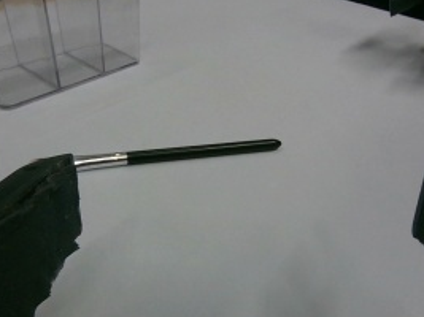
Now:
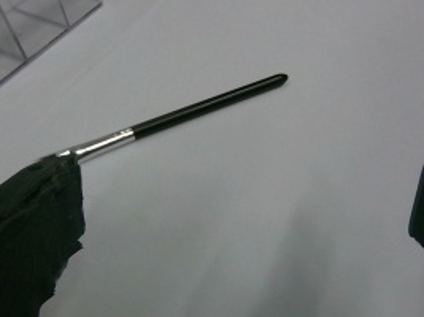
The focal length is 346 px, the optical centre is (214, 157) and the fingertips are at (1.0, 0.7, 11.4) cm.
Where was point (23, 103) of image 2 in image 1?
[43, 119]
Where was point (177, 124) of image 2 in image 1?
[169, 160]
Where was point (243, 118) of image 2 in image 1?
[231, 167]
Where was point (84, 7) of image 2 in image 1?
[122, 61]
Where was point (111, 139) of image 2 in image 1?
[106, 158]
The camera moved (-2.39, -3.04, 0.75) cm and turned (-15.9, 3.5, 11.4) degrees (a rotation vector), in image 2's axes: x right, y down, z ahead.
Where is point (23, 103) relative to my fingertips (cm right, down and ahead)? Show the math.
Same point in image 1: (43, 119)
Lens distortion: small
With the camera's turn undone = (43, 119) rotated by (15.9, -3.5, -11.4) degrees = (-10, 55)
Parallax in y = 55 - 103 = -48 px
Pixels from centre = 55 - 157 = -102 px
Depth = (focal length × move down - pixels from centre × move ahead) / parallax = (346 × (-3.04) - (-102) × 0.75) / (-48) = (-1051.84 - (-76.5)) / (-48) = -975.34 / (-48) = 20.3 cm
Right of the camera = (x - centre x) × depth / focal length = (23 - 214) × 20.3 / 346 = -11.2 cm
Down from the camera = (y - centre y) × depth / focal length = (103 - 157) × 20.3 / 346 = -3.2 cm
From the fingertips = (right, down, depth) - fingertips = (-11.2, -3.2, 20.3) - (1.0, 0.7, 11.4) = (-12.2, -3.9, 8.9) cm
Between the fingers? no
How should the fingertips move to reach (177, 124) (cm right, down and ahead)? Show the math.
Same point in image 1: (169, 160)
Lens distortion: small
With the camera's turn undone = (169, 160) rotated by (15.9, -3.5, -11.4) degrees = (137, 73)
Parallax in y = 73 - 124 = -51 px
Pixels from centre = 73 - 157 = -84 px
Depth = (focal length × move down - pixels from centre × move ahead) / parallax = (346 × (-3.04) - (-84) × 0.75) / (-51) = (-1051.84 - (-63)) / (-51) = -988.84 / (-51) = 19.4 cm
Right of the camera = (x - centre x) × depth / focal length = (177 - 214) × 19.4 / 346 = -2.1 cm
Down from the camera = (y - centre y) × depth / focal length = (124 - 157) × 19.4 / 346 = -1.9 cm
From the fingertips = (right, down, depth) - fingertips = (-2.1, -1.9, 19.4) - (1.0, 0.7, 11.4) = (-3.1, -2.6, 8.0) cm
Between the fingers? no
